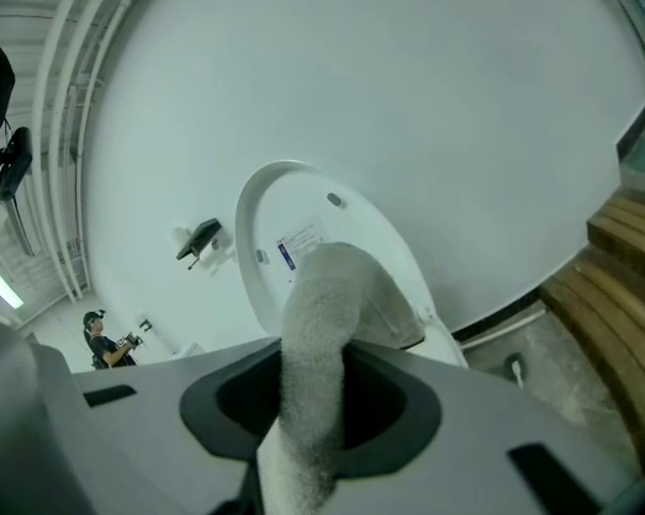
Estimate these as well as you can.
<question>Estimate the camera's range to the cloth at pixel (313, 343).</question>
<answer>85 mm.</answer>
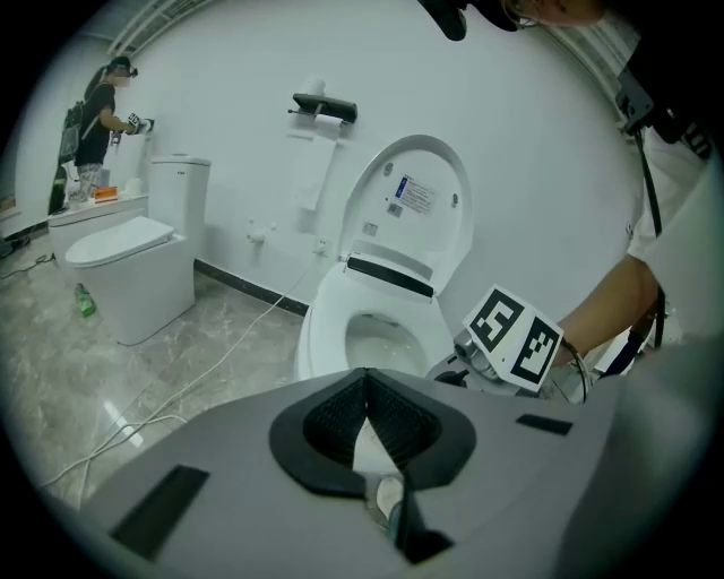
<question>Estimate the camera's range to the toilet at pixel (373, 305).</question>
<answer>466 mm.</answer>
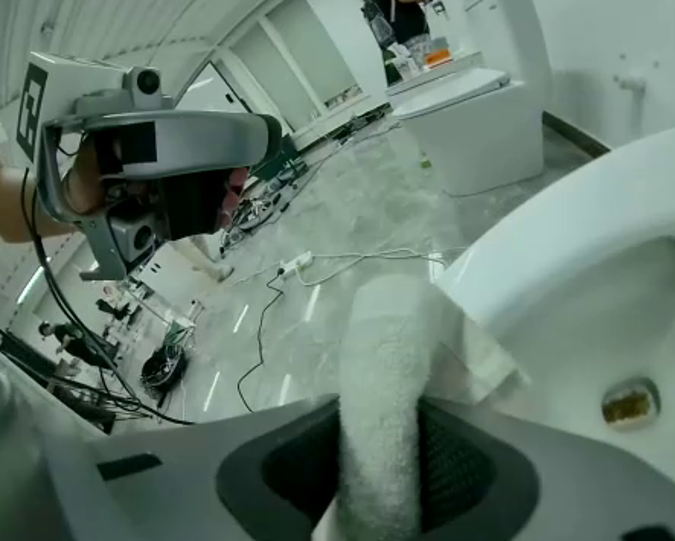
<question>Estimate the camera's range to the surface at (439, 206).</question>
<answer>928 mm.</answer>
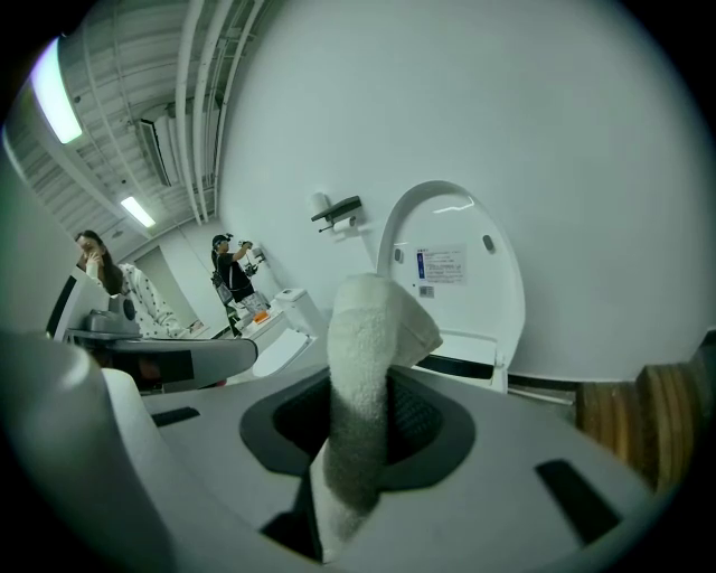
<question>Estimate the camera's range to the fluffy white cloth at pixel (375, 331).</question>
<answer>89 mm.</answer>
